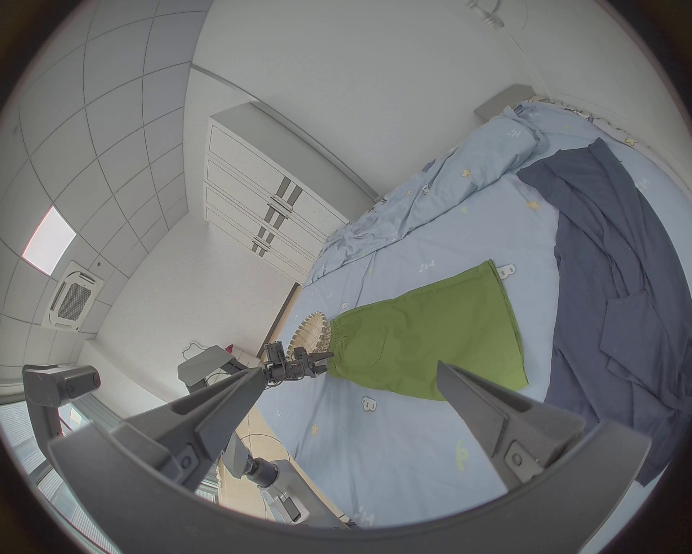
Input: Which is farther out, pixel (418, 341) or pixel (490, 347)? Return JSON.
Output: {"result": "pixel (418, 341)"}
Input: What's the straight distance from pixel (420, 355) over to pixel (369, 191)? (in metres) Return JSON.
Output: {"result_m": 1.734}
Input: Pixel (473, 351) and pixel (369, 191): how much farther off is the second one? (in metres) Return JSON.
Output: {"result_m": 1.477}
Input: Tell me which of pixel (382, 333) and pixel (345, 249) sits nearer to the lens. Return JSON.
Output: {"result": "pixel (382, 333)"}
